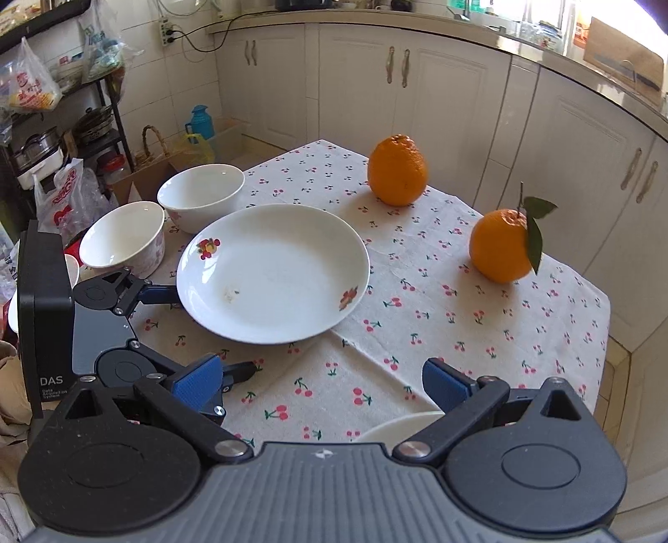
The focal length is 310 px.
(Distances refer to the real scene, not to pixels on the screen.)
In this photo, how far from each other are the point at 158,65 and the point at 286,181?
154.1cm

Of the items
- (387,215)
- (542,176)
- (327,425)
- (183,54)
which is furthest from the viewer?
(183,54)

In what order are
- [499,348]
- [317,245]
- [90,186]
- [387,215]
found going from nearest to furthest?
1. [499,348]
2. [317,245]
3. [387,215]
4. [90,186]

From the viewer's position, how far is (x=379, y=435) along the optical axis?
178 millimetres

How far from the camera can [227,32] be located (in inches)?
47.32

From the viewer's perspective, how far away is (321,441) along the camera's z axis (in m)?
0.209

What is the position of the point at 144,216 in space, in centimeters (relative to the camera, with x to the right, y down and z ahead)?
(-21.2, -8.2, 31.9)

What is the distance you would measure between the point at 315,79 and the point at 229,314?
1210 mm

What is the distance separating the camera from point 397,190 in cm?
36.6

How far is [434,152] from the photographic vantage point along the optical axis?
95.4cm

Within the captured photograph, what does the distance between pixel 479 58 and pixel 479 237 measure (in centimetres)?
74.7

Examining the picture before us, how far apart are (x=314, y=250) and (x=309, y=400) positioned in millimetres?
163

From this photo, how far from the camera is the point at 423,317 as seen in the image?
284mm

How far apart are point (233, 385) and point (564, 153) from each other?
962 millimetres

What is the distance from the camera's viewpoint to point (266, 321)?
0.277 m

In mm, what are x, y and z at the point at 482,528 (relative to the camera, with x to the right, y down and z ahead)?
(26, 39, 34)

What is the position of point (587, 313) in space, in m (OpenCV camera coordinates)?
(0.331, 0.034, 0.284)

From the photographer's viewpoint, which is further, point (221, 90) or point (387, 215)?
point (221, 90)

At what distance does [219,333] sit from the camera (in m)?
0.229

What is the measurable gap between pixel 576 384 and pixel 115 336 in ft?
1.347

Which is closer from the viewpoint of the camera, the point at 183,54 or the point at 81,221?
the point at 81,221

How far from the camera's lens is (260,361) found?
0.824ft

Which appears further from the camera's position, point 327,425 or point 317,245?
point 317,245
